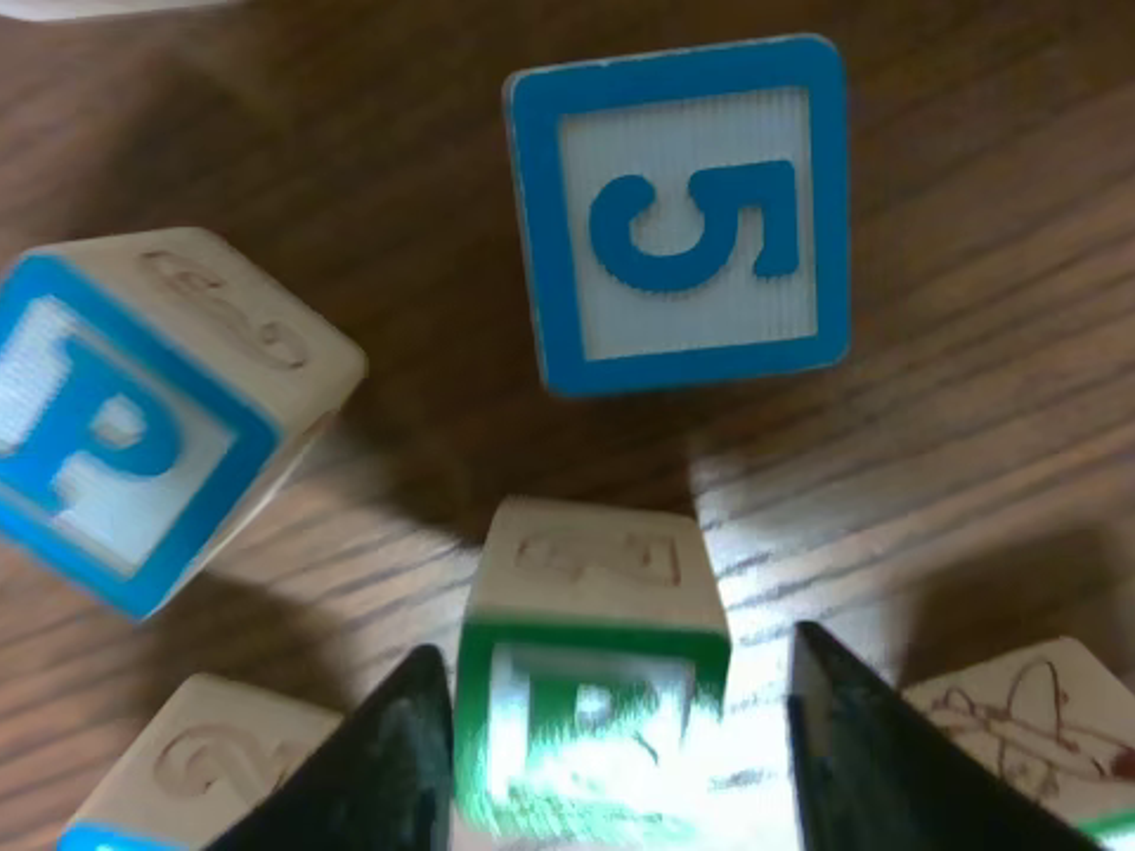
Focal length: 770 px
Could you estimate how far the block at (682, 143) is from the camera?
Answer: That's 6.9 cm.
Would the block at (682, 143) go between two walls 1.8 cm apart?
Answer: nope
